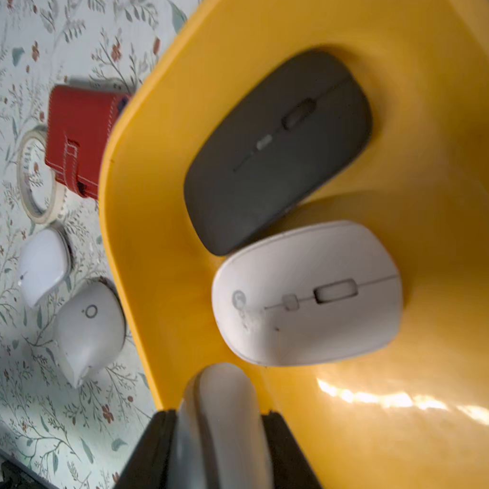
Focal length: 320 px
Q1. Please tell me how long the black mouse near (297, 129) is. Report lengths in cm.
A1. 10.4 centimetres

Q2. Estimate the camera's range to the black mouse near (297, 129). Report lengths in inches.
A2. 5.5 inches

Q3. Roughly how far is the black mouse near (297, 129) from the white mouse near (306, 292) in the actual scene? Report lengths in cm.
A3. 6.7 centimetres

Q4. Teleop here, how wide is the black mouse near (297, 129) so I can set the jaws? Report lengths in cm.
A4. 5.5 centimetres

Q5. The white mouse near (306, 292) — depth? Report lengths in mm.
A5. 139 millimetres

